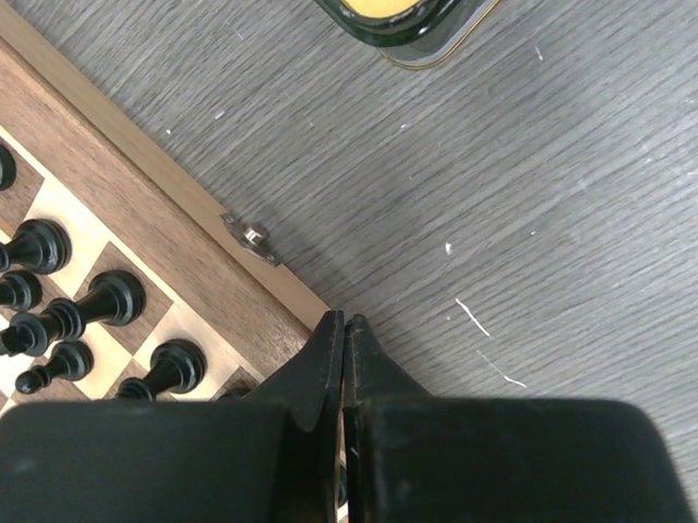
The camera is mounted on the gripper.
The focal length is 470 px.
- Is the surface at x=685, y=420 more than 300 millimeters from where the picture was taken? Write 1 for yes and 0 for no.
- 0
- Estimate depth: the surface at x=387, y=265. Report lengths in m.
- Close to 0.161 meters.
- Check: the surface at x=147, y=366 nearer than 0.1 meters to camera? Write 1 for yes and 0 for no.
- 0
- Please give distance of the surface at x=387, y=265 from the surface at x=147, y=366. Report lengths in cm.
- My estimate is 9.2 centimeters.
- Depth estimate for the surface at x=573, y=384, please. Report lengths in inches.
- Roughly 6.1 inches.
